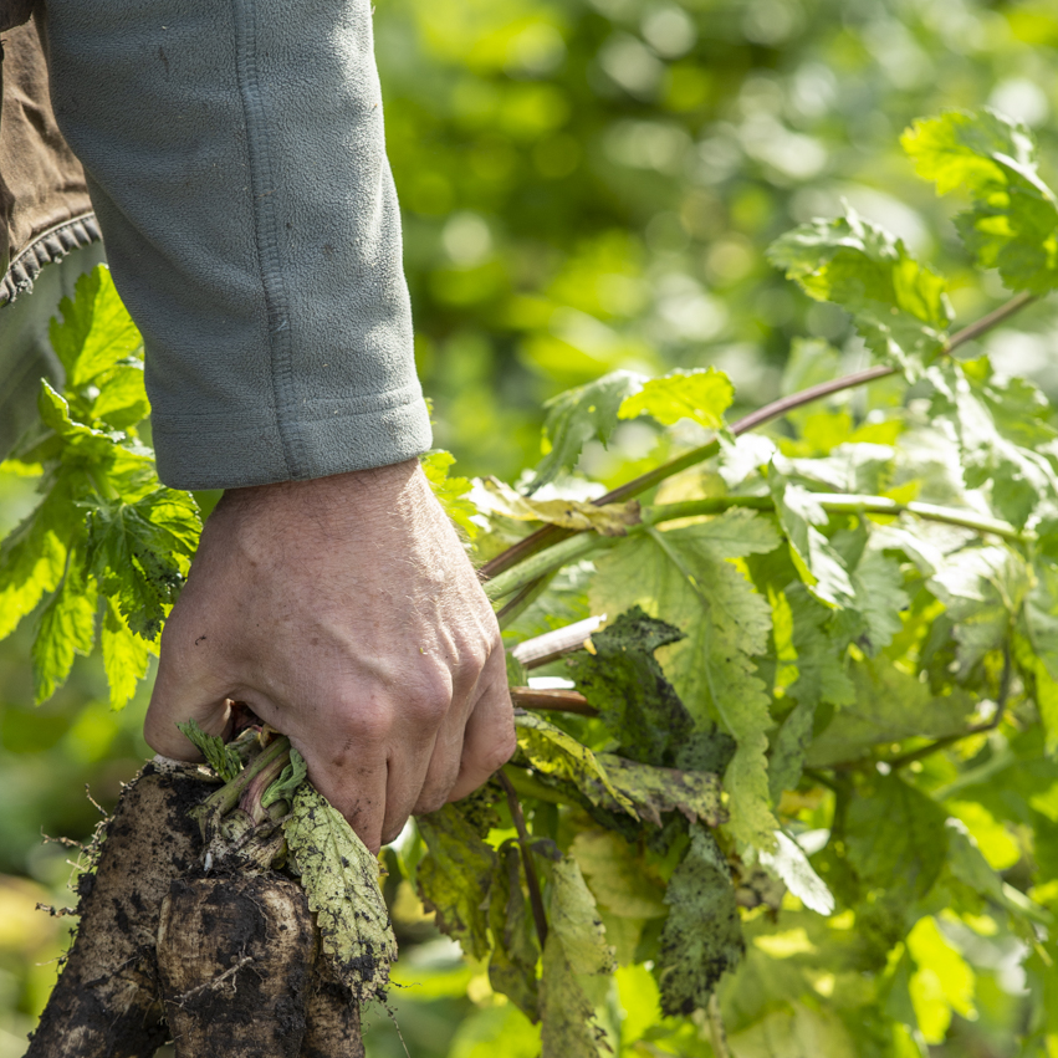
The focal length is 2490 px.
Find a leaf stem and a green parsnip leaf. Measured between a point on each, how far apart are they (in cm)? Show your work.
Leaf stem: pixel (741, 428), depth ≈ 86.2 cm
Green parsnip leaf: pixel (710, 638), depth ≈ 80.5 cm
Gap in the image plane ≈ 7.7 cm
Depth gap = 86.2 − 80.5 = 5.7 cm
Total distance = √(gap in the image plane² + depth gap²) = √(7.7² + 5.7²) = 9.6 cm
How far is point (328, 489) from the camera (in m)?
0.72
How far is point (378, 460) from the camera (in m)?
0.72
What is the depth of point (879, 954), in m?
0.90
